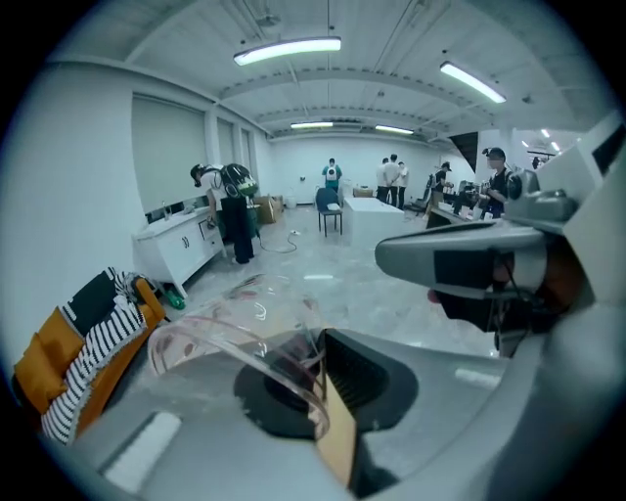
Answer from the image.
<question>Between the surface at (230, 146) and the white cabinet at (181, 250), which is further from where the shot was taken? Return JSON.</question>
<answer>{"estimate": "surface at (230, 146)"}</answer>
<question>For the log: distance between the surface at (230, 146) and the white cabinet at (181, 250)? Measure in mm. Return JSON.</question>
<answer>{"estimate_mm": 2623}</answer>
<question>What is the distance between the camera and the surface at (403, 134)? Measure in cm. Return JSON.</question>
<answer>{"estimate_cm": 347.9}</answer>
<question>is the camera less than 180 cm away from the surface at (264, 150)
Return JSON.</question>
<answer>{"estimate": false}</answer>
